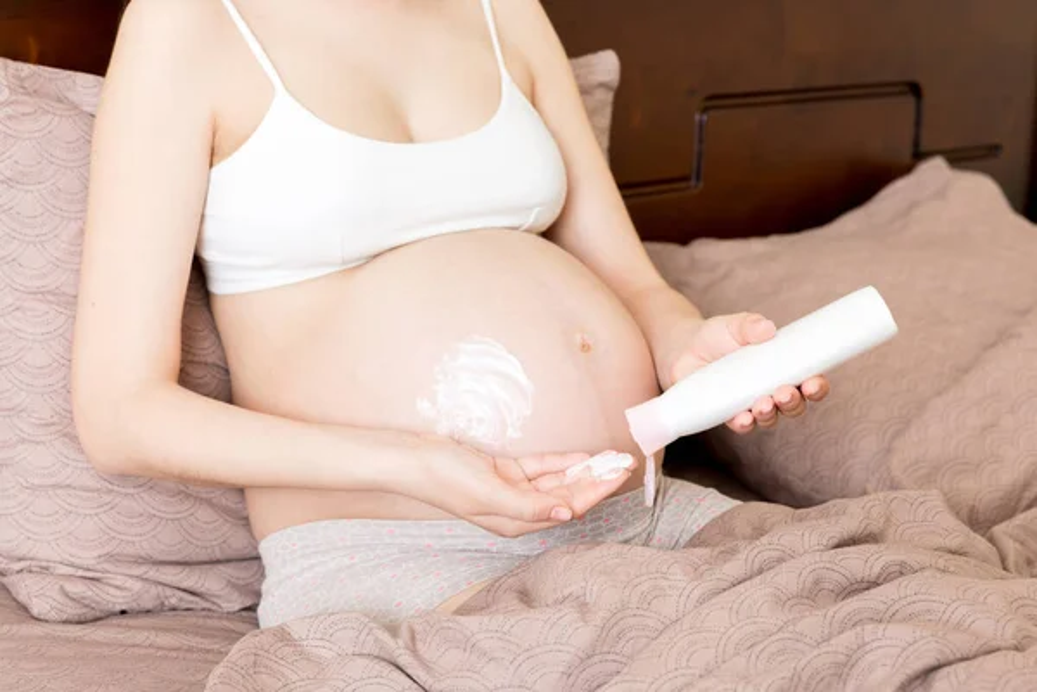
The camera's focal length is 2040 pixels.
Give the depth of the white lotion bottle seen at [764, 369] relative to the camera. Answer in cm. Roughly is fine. Approximately 134cm.
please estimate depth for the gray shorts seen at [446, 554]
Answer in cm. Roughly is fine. The depth is 138cm.
